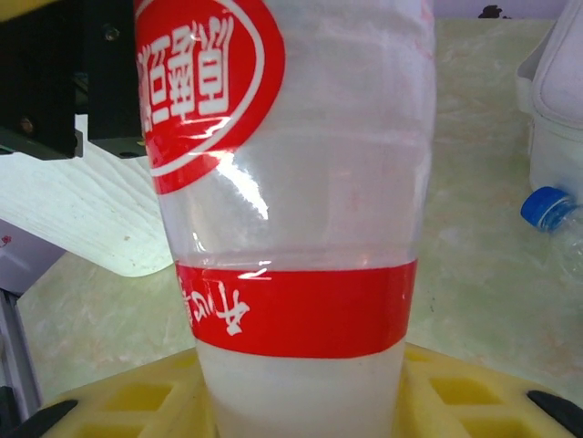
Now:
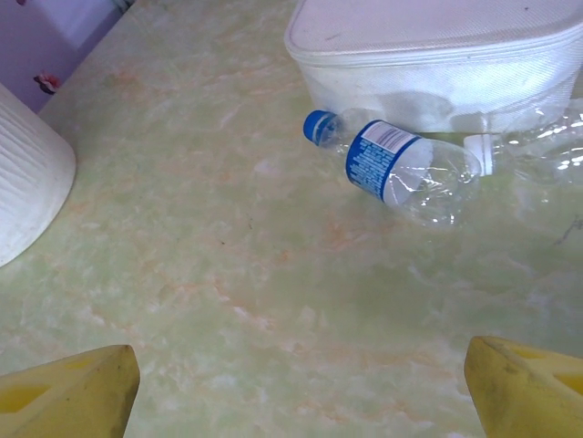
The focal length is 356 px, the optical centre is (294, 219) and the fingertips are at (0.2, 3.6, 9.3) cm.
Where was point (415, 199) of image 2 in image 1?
out of view
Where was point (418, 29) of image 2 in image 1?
out of view
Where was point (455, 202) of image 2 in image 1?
out of view
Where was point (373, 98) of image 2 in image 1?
out of view
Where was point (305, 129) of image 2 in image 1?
[525, 207]
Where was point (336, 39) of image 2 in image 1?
out of view
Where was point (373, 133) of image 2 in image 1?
out of view
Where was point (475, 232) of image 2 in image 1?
out of view
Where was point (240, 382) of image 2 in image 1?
out of view
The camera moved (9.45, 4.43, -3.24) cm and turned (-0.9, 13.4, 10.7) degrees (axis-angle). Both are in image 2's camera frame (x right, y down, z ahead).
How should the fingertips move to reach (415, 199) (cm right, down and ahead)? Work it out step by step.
Same point in image 1: out of view, so can't triangulate
Depth ≈ 25.7 cm
Right of the camera = (x - centre x) * depth / focal length = (415 - 294) * 25.7 / 356 = 8.7 cm
Down from the camera = (y - centre y) * depth / focal length = (199 - 219) * 25.7 / 356 = -1.4 cm
Offset = (right, down, depth) - fingertips = (8.7, -1.4, 25.7) - (0.2, 3.6, 9.3) = (8.5, -5.0, 16.4) cm
Would the fingertips close on that exact spot? no
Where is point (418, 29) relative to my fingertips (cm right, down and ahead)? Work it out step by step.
Same point in image 1: out of view, so can't triangulate
Depth ≈ 25.7 cm
Right of the camera ≈ 9.1 cm
Down from the camera ≈ -13.9 cm
Offset = (right, down, depth) - fingertips = (9.1, -13.9, 25.7) - (0.2, 3.6, 9.3) = (8.9, -17.5, 16.4) cm
Would the fingertips close on that exact spot? no
